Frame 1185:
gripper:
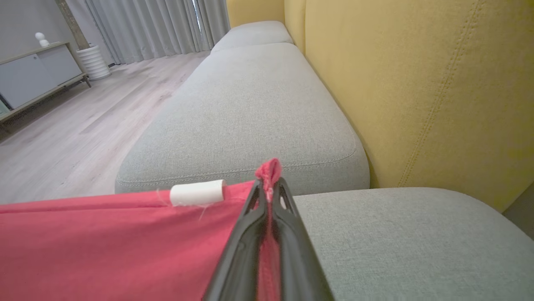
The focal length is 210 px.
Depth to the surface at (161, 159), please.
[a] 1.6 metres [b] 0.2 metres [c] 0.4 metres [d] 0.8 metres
[c] 0.4 metres
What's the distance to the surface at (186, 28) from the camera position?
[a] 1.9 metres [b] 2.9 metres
[b] 2.9 metres
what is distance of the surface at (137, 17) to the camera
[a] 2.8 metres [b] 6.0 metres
[a] 2.8 metres
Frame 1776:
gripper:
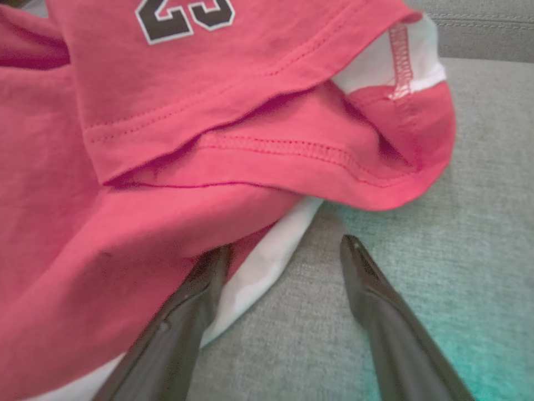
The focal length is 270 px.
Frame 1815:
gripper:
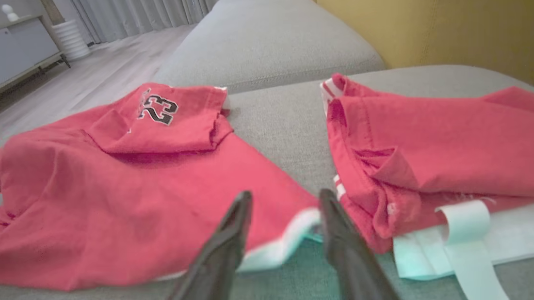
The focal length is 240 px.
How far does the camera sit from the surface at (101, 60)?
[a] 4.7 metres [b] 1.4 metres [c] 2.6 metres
[c] 2.6 metres
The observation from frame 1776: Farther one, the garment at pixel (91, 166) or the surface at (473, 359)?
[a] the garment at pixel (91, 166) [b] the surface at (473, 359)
[a] the garment at pixel (91, 166)
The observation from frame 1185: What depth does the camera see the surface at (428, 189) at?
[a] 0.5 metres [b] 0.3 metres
[b] 0.3 metres
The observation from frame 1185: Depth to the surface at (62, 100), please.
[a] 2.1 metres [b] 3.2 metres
[a] 2.1 metres
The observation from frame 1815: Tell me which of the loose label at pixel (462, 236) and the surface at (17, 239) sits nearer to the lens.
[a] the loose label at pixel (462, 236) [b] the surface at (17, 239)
[a] the loose label at pixel (462, 236)
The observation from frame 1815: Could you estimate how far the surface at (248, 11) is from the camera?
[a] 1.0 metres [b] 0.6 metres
[a] 1.0 metres
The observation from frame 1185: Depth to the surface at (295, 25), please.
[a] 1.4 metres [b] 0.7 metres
[a] 1.4 metres
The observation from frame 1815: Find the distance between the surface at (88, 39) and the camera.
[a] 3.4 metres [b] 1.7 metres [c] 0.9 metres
[a] 3.4 metres
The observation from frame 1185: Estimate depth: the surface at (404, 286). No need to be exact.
0.2 metres
